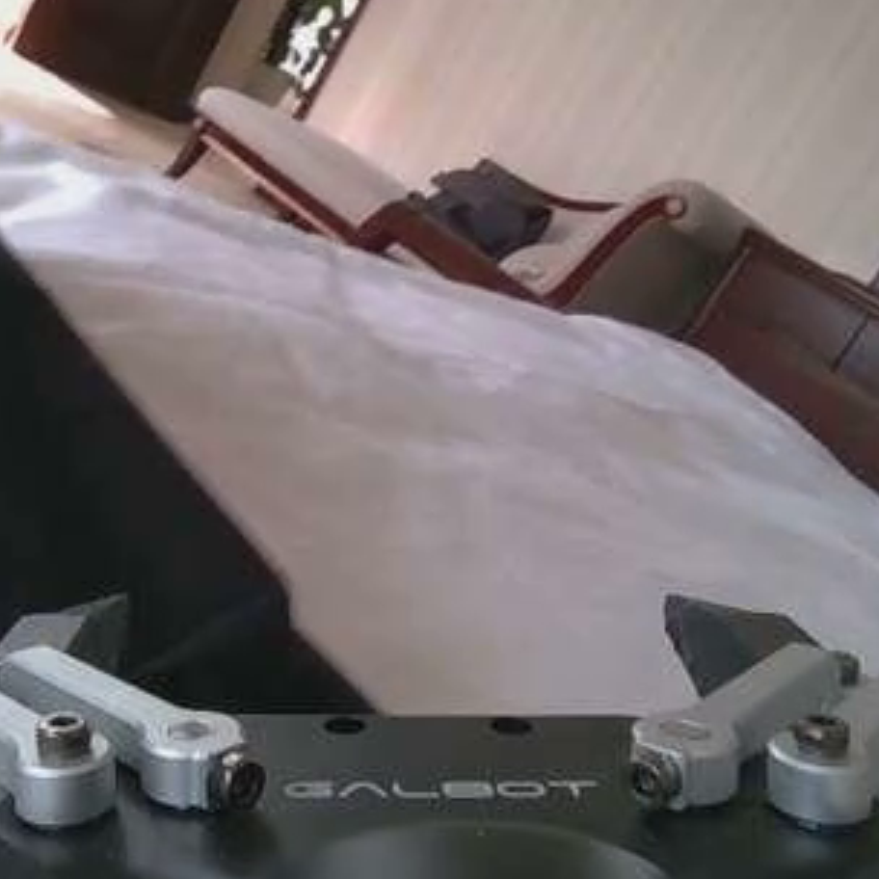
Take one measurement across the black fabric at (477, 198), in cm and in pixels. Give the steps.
Actual size ~ 37.9 cm
Opposite edges: (442, 173), (536, 241)
Apparent size = sqrt((536 - 442)**2 + (241 - 173)**2) = 116 px
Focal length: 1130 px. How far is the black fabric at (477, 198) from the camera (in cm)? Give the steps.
Depth = focal length * actual size / apparent size = 1130 * 37.9 / 116 = 369.2 cm
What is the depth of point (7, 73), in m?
4.250
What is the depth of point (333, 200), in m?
3.576
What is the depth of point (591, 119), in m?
3.940
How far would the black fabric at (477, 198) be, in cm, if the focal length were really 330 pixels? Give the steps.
Depth = focal length * actual size / apparent size = 330 * 37.9 / 116 = 107.8 cm
